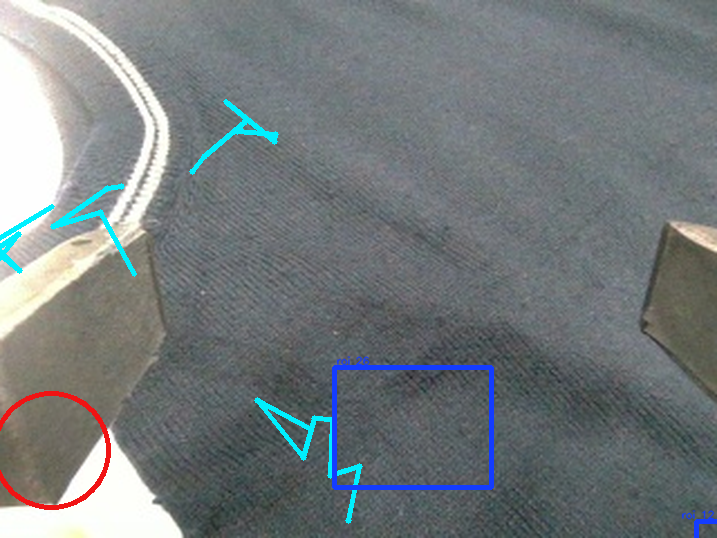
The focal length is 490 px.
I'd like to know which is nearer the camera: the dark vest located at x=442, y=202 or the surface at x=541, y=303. surface at x=541, y=303
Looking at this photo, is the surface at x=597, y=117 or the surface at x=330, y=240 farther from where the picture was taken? surface at x=597, y=117
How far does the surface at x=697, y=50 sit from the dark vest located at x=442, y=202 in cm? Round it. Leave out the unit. 18
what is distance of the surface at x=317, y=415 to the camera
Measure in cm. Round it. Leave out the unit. 12
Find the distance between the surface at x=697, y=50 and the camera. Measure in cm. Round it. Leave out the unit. 23
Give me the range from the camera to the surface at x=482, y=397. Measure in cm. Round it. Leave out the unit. 12
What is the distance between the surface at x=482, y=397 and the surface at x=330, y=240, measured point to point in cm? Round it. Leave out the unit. 6
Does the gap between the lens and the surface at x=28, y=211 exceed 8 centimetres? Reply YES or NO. YES.
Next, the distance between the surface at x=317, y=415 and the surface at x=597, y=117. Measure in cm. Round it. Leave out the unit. 16
